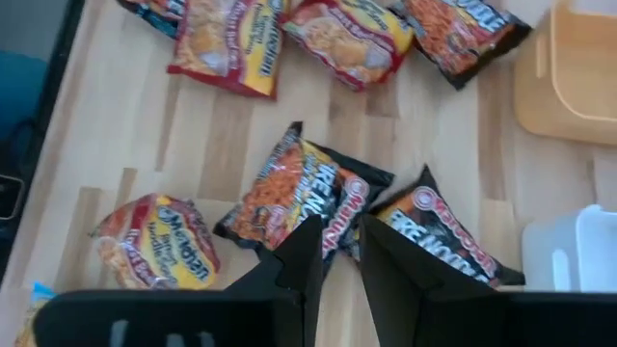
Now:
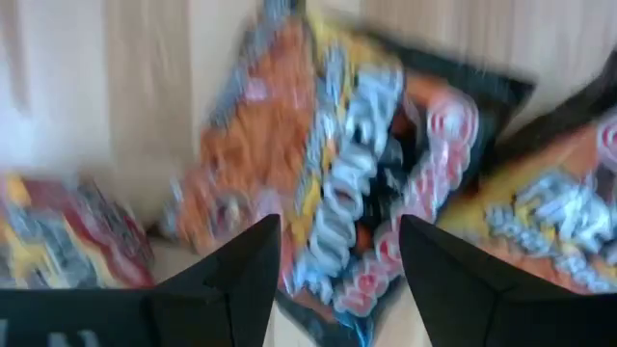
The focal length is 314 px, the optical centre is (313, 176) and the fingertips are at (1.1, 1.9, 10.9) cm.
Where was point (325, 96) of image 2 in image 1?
[305, 171]
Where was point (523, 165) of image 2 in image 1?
[387, 207]
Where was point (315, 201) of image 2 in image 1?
[297, 213]
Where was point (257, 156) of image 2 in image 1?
[276, 192]
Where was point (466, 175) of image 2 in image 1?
[363, 208]
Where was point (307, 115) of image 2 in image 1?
[297, 177]
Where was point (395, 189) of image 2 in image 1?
[332, 210]
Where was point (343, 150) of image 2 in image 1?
[311, 192]
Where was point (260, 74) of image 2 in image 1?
[281, 160]
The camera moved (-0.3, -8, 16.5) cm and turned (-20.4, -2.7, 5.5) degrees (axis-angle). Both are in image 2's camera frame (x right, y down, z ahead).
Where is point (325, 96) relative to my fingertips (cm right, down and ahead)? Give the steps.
Same point in image 1: (305, 171)
Lens distortion: small
Without the rotation = (305, 171) rotated by (20.4, 2.7, -5.5) degrees = (314, 54)
Parallax in y = 54 − 96 = -42 px
Pixels from centre = 54 − 176 = -122 px
Depth = (focal length × move down − pixels from centre × move ahead) / parallax = (314 × (-8) − (-122) × 16.5) / (-42) = (-2512 − (-2013)) / (-42) = -499 / (-42) = 11.9 cm
Right of the camera = (x − centre x) × depth / focal length = (325 − 313) × 11.9 / 314 = 0.5 cm
Down from the camera = (y − centre y) × depth / focal length = (96 − 176) × 11.9 / 314 = -3.0 cm
From the fingertips = (right, down, depth) − fingertips = (0.5, -3.0, 11.9) − (1.1, 1.9, 10.9) = (-0.6, -4.9, 1.0) cm
Between the fingers? no
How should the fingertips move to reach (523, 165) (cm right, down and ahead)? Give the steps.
Same point in image 1: (387, 207)
Lens distortion: small
Without the rotation = (387, 207) rotated by (20.4, 2.7, -5.5) degrees = (403, 85)
Parallax in x = 403 − 523 = -120 px
Pixels from centre = 403 − 313 = 90 px
Depth = (focal length × move right − pixels from centre × move ahead) / parallax = (314 × (-0.3) − 90 × 16.5) / (-120) = (-94.2 − 1485) / (-120) = -1579.2 / (-120) = 13.2 cm
Right of the camera = (x − centre x) × depth / focal length = (523 − 313) × 13.2 / 314 = 8.8 cm
Down from the camera = (y − centre y) × depth / focal length = (165 − 176) × 13.2 / 314 = -0.5 cm
From the fingertips = (right, down, depth) − fingertips = (8.8, -0.5, 13.2) − (1.1, 1.9, 10.9) = (7.7, -2.4, 2.3) cm
Between the fingers? no
